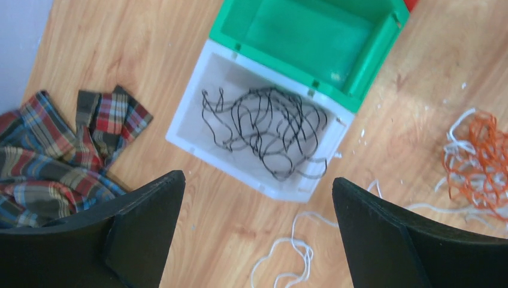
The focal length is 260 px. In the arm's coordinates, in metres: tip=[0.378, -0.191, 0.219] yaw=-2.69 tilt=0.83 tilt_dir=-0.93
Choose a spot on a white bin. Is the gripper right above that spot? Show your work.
White bin: pixel (224, 70)
Going straight down, the gripper lands at: (289, 151)
Error right in the picture ≈ -0.078 m
Error up in the picture ≈ 0.100 m
Picture right, in the arm's axes = (cos(yaw), sin(yaw)) = (cos(-2.69), sin(-2.69)) = (-0.900, -0.436)
Picture up, in the arm's axes = (-sin(yaw), cos(yaw)) = (0.436, -0.900)
Move = error right × picture right + error up × picture up = -0.078 × (-0.900, -0.436) + 0.100 × (0.436, -0.900) = (0.114, -0.056) m
New position = tip + move = (0.378, -0.191) + (0.114, -0.056) = (0.492, -0.247) m
Distance to move = √(0.114² + (-0.056)²) = 0.127 m
Lined up (within 0.02 m)? 0.127 ≥ 0.02, so no
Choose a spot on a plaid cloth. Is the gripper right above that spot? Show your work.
Plaid cloth: pixel (57, 161)
Going straight down, the gripper lands at: (289, 151)
Error right in the picture ≈ -0.339 m
Error up in the picture ≈ -0.022 m
Picture right, in the arm's axes = (cos(yaw), sin(yaw)) = (cos(-2.69), sin(-2.69)) = (-0.900, -0.436)
Picture up, in the arm's axes = (-sin(yaw), cos(yaw)) = (0.436, -0.900)
Move = error right × picture right + error up × picture up = -0.339 × (-0.900, -0.436) + (-0.022) × (0.436, -0.900) = (0.296, 0.168) m
New position = tip + move = (0.378, -0.191) + (0.296, 0.168) = (0.674, -0.023) m
Distance to move = √(0.296² + 0.168²) = 0.340 m
Lined up (within 0.02 m)? 0.340 ≥ 0.02, so no
